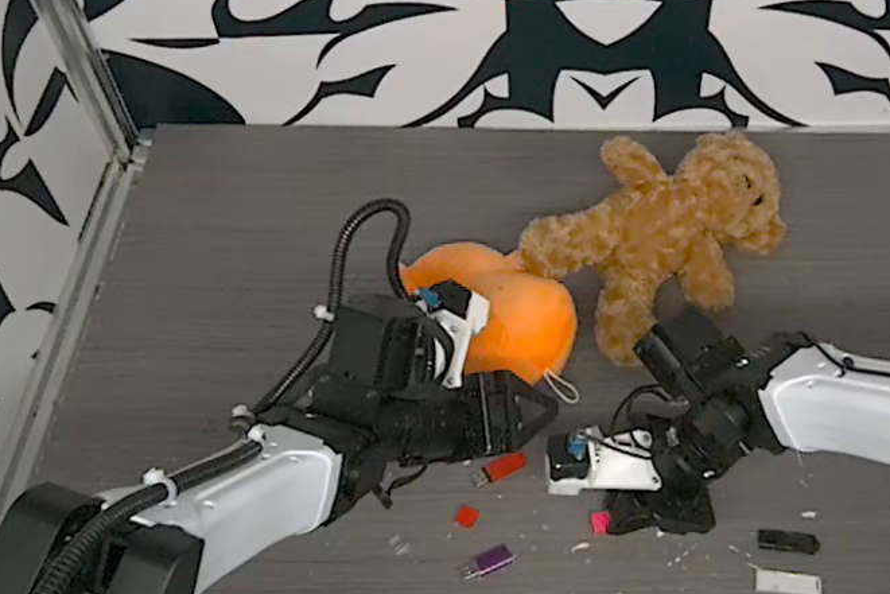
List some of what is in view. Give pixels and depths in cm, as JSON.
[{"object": "white paper tag", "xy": [791, 585], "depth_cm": 88.4}, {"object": "purple usb drive", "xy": [492, 563], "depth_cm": 89.8}]
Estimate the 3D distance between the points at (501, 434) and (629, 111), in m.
0.552
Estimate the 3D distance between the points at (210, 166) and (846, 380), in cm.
84.2
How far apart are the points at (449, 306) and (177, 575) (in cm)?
40.1
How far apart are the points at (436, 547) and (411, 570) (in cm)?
2.9
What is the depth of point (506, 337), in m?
0.945
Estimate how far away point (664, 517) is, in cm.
81.5
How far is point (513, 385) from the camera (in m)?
0.827
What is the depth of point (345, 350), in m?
0.723
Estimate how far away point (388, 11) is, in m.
1.116
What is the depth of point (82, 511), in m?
0.487
